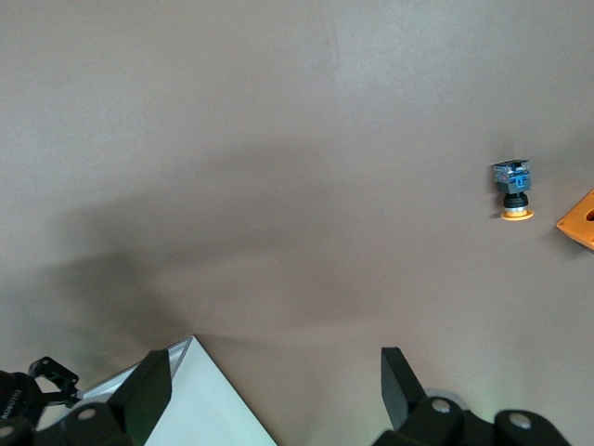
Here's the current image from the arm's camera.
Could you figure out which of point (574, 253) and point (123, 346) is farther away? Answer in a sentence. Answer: That's point (123, 346).
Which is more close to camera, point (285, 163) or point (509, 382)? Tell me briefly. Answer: Point (285, 163), it seems.
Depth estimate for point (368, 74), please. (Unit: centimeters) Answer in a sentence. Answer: That's 45.9 centimeters.
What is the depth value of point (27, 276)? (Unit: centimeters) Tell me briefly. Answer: 57.5 centimeters.
